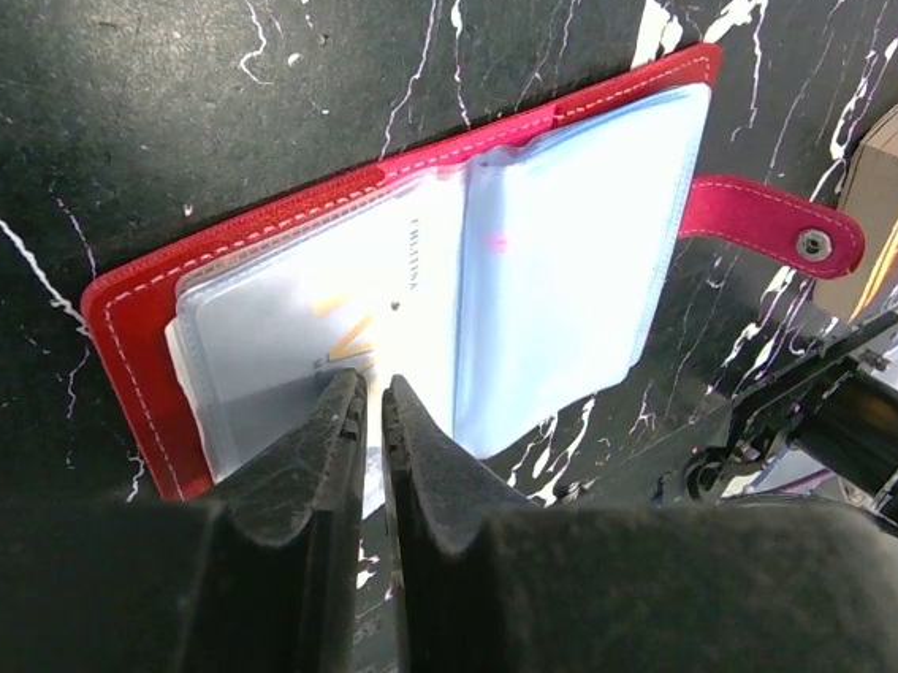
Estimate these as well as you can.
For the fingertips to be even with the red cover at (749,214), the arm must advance 6.1 centimeters.
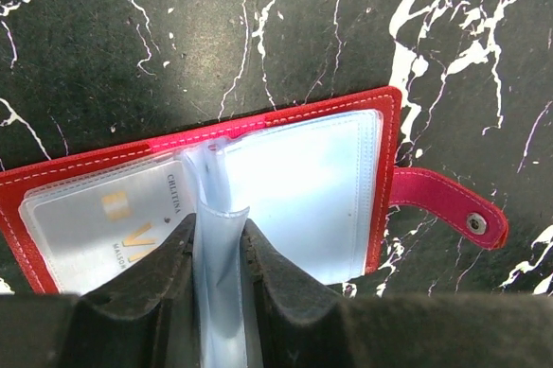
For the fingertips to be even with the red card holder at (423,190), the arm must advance 3.3 centimeters.
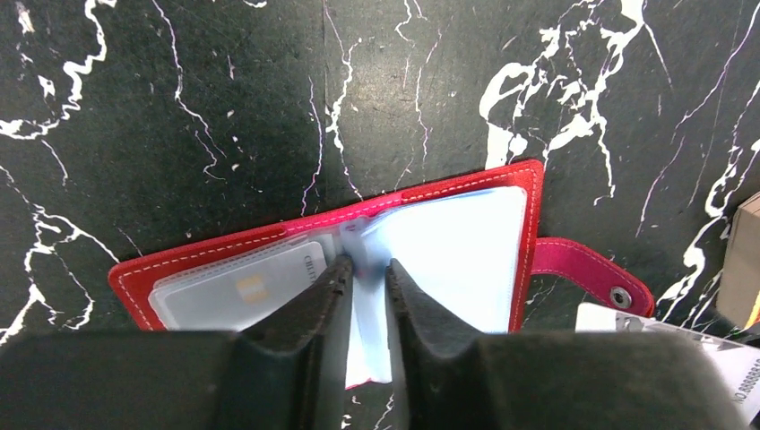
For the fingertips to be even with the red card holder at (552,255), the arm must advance 1.6 centimeters.
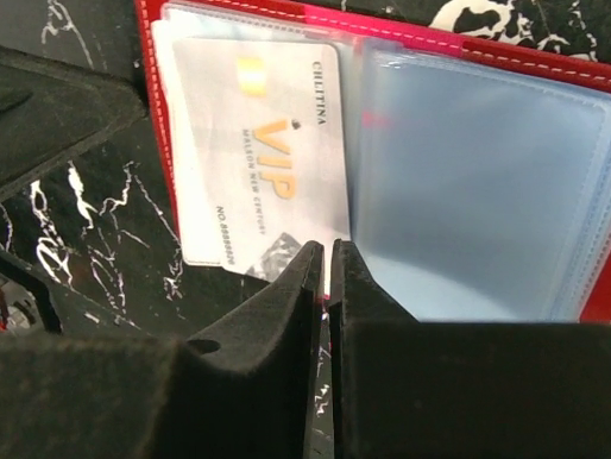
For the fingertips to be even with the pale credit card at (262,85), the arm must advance 3.6 centimeters.
